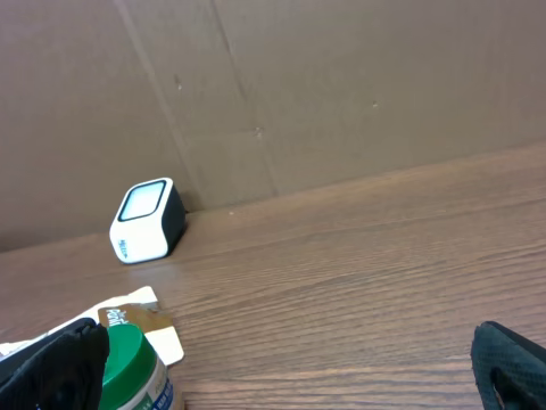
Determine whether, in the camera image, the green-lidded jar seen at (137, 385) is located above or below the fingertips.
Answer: below
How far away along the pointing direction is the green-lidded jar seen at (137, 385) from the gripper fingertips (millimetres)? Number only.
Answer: 106
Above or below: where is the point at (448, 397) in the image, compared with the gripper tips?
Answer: below
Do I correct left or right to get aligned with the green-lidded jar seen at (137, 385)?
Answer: left
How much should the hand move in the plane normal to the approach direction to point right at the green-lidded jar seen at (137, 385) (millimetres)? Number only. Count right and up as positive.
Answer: (-112, -149)
